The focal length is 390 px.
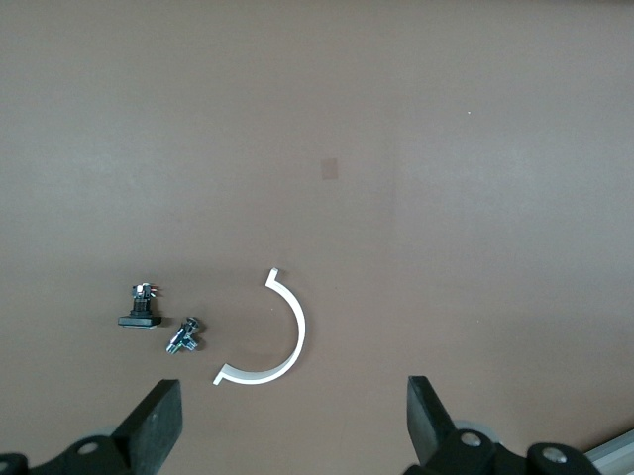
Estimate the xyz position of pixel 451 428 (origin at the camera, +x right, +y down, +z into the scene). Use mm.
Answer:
(40, 57, 115)

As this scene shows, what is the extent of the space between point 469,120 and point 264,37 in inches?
12.37

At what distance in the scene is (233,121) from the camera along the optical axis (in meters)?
0.554

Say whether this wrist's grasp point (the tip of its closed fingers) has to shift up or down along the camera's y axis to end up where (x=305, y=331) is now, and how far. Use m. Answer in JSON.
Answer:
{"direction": "down", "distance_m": 0.072}

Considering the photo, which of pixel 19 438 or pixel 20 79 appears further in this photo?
pixel 19 438

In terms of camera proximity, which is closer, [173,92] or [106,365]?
[173,92]

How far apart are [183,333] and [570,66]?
2.211 feet

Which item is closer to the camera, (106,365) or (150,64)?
(150,64)

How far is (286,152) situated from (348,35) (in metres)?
0.186

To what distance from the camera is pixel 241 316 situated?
57.9 centimetres

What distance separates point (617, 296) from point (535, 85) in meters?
0.328

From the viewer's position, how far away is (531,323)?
1.850 feet

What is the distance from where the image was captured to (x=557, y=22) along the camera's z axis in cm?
52.6

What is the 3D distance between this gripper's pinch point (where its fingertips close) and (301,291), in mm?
409

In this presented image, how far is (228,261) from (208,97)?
241 millimetres

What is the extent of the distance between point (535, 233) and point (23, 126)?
769 mm

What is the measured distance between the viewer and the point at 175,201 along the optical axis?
0.567 m

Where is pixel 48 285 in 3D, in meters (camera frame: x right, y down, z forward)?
(-0.418, 0.067, 0.585)

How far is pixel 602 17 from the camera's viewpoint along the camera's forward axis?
1.717 feet

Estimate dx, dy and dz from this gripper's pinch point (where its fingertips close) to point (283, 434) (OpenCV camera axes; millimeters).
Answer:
(-46, 238, 428)

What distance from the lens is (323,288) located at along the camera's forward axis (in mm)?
571

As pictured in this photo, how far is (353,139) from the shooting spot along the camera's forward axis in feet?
1.806

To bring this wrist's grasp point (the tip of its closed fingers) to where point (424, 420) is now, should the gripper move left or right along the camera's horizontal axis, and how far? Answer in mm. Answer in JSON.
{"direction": "right", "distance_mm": 44}

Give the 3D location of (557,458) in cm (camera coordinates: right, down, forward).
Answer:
(5.8, 5.3, 9.3)

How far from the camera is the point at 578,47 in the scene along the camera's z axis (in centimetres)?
52.8
